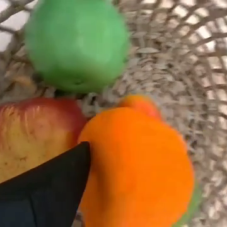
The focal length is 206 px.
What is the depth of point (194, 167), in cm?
27.6
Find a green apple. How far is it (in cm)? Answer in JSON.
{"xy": [77, 41], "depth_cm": 13.9}
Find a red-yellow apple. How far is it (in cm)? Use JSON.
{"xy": [20, 138], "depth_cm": 11.7}
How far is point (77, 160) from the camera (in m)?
0.09
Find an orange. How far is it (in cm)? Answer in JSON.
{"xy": [134, 164], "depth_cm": 9.9}
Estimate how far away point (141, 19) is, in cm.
24.4
